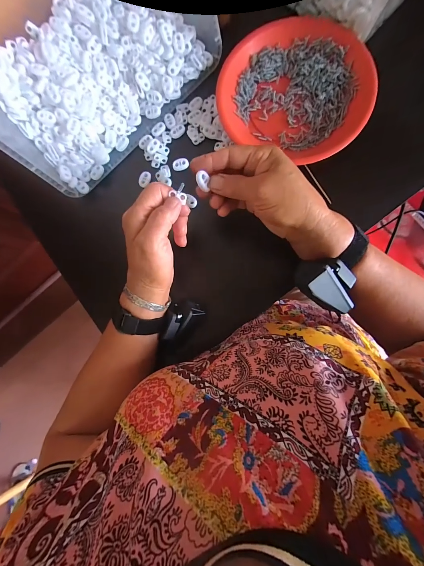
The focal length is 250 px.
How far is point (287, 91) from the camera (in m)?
0.311
